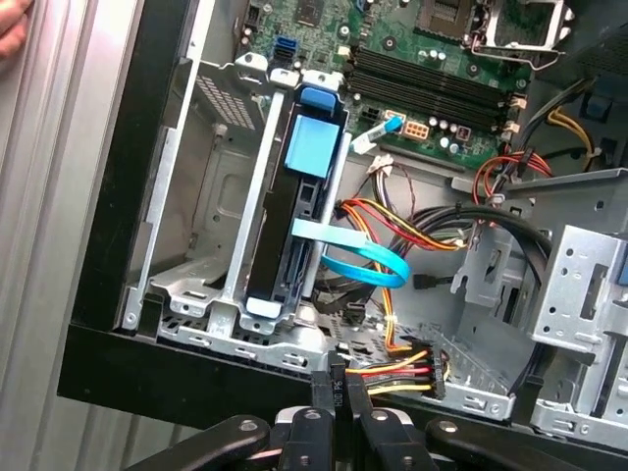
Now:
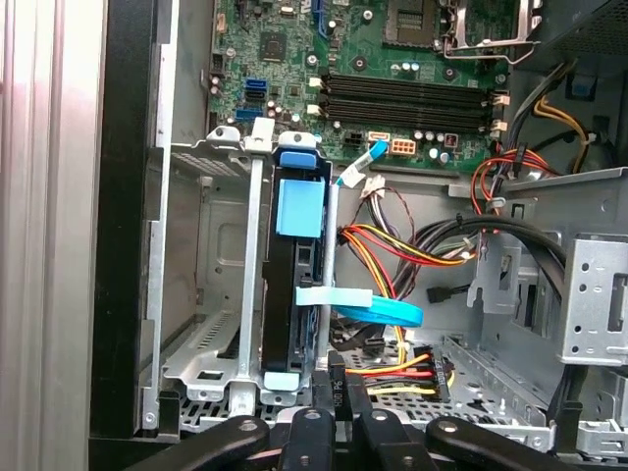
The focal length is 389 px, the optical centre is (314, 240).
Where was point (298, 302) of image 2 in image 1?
[294, 232]
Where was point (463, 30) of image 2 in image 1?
[494, 30]
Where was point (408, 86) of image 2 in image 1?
[432, 74]
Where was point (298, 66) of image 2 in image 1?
[330, 34]
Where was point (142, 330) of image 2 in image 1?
[139, 232]
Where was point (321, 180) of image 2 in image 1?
[336, 124]
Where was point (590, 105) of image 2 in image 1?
[601, 127]
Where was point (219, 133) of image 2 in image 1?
[248, 60]
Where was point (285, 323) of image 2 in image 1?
[276, 254]
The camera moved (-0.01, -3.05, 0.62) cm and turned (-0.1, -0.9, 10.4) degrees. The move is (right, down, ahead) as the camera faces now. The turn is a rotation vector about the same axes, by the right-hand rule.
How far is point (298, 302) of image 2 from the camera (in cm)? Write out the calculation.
In image 1: (294, 232)
Lens distortion: small
Corrected for the turn = (294, 232) rotated by (0.1, 0.9, -10.4) degrees = (299, 235)
Disparity in y = 235 − 302 = -67 px
Pixels from centre = 235 − 240 = -5 px
Depth = (focal length × move down − pixels from centre × move ahead) ÷ disparity = (389 × (-3.05) − (-5) × 0.62) ÷ (-67) = (-1186.45 − (-3.1)) ÷ (-67) = -1183.35 ÷ (-67) = 17.7 cm
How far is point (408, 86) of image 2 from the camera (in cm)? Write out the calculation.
In image 1: (432, 74)
Lens distortion: small
Corrected for the turn = (432, 74) rotated by (0.1, 0.9, -10.4) degrees = (407, 53)
Disparity in y = 53 − 86 = -33 px
Pixels from centre = 53 − 240 = -187 px
Depth = (focal length × move down − pixels from centre × move ahead) ÷ disparity = (389 × (-3.05) − (-187) × 0.62) ÷ (-33) = (-1186.45 − (-115.94)) ÷ (-33) = -1070.51 ÷ (-33) = 32.4 cm
